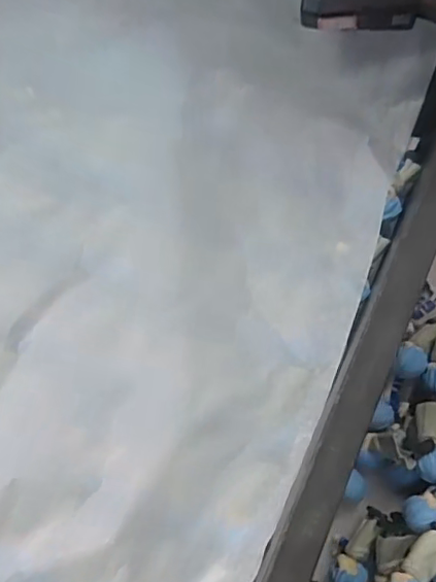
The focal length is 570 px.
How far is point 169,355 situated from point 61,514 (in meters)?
0.113

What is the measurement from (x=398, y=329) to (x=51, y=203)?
0.249 m

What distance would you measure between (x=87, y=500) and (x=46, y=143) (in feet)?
0.819

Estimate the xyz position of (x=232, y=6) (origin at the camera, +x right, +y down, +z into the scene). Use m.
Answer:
(0.013, -0.189, 0.443)

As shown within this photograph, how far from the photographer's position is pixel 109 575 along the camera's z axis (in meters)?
0.297

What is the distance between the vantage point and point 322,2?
0.377m

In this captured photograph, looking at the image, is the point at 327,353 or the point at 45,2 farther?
the point at 45,2

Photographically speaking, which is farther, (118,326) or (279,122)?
(279,122)

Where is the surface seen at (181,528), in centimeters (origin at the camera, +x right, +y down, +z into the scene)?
(-2.1, 13.5, 30.8)

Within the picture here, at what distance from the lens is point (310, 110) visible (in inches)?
17.70

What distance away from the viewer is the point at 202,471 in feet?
1.067

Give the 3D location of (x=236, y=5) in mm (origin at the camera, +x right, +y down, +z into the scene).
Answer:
(16, -189, 442)

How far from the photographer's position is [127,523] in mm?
307

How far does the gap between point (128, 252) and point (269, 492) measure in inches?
7.19

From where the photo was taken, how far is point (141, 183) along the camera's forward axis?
1.383ft

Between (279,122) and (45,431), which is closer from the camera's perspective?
(45,431)

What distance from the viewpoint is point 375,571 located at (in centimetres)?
36.9

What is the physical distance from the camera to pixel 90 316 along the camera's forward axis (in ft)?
1.218

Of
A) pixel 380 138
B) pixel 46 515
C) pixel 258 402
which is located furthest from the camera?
pixel 380 138

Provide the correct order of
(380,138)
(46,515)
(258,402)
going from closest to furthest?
1. (46,515)
2. (258,402)
3. (380,138)

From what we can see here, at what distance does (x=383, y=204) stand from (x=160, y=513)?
0.256m

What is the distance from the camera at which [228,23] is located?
451 millimetres

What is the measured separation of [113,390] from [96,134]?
18.8 centimetres
